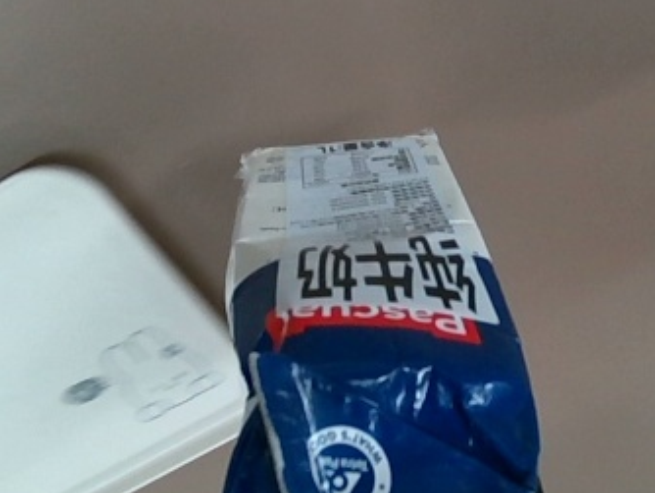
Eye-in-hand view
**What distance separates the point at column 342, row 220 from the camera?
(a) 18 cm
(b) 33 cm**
a

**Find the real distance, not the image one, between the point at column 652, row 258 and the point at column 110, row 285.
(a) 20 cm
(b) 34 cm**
b

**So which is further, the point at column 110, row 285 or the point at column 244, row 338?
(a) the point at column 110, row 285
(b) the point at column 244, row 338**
a

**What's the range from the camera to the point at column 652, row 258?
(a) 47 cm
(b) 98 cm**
a

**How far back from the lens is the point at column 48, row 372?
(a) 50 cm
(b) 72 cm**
a

